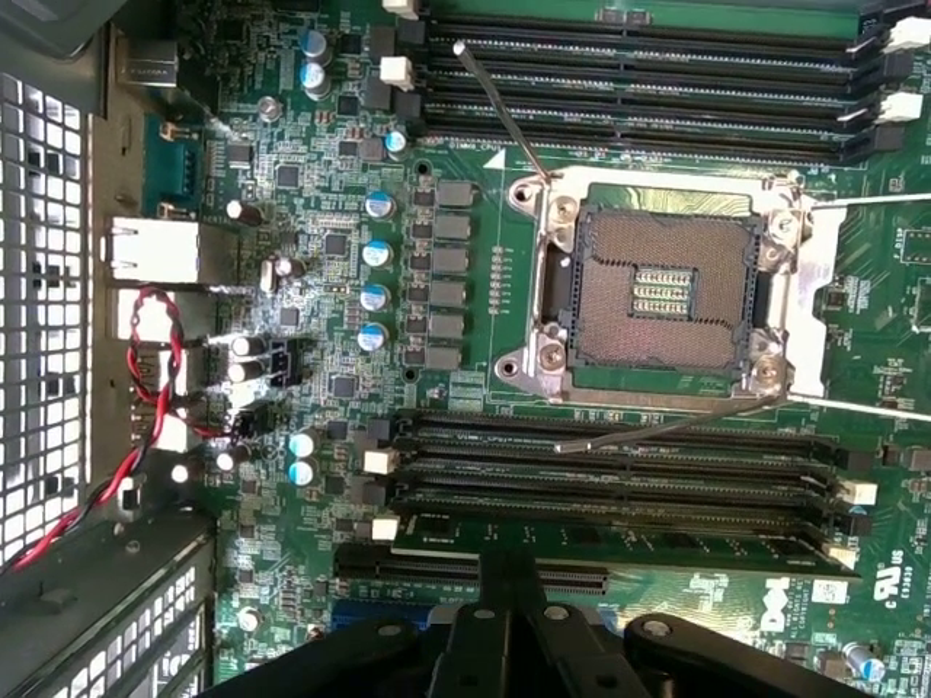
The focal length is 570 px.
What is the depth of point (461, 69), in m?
0.178
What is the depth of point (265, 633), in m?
0.198
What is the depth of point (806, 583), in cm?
19.4
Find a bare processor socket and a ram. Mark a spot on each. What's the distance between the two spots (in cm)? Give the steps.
Bare processor socket: at (661, 282), depth ≈ 18.5 cm
Ram: at (655, 543), depth ≈ 17.6 cm
Offset across the image ≈ 8.2 cm
Depth offset = 18.5 - 17.6 = 0.9 cm
Straight-line distance = sqrt(offset across the image^2 + depth offset^2) = sqrt(8.2^2 + 0.9^2) = 8.2 cm
